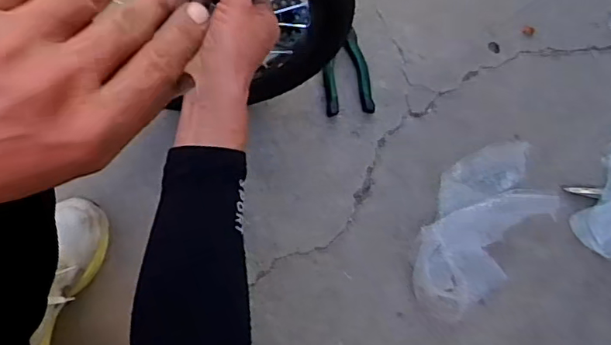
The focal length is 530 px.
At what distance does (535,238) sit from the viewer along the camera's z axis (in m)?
0.812

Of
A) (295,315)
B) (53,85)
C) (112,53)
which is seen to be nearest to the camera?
(53,85)

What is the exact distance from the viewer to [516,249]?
80.2 centimetres

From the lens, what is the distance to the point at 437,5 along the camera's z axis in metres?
0.788

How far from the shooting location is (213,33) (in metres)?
0.438

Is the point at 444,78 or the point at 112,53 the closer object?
the point at 112,53

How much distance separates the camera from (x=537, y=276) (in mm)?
809

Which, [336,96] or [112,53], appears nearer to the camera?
[112,53]

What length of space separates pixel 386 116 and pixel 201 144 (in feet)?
1.377

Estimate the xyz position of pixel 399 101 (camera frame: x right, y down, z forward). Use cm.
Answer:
(14.2, -10.7, 79.7)

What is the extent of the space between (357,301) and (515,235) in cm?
26.4

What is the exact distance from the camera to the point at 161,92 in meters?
0.236

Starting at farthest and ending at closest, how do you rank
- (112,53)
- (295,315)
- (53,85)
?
(295,315) → (112,53) → (53,85)

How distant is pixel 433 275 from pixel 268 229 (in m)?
0.238

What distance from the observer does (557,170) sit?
85.3 cm

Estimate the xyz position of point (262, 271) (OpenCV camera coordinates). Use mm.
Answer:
(-61, 140, 750)

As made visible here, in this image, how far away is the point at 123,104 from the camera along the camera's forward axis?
0.716ft

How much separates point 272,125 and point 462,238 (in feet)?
1.059

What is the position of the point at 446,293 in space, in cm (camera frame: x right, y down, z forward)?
(19.4, 16.6, 73.1)

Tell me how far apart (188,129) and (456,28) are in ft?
1.682

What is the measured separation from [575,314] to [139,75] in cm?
79.1

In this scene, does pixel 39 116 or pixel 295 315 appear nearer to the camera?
pixel 39 116

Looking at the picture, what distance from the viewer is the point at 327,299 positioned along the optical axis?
76.2cm
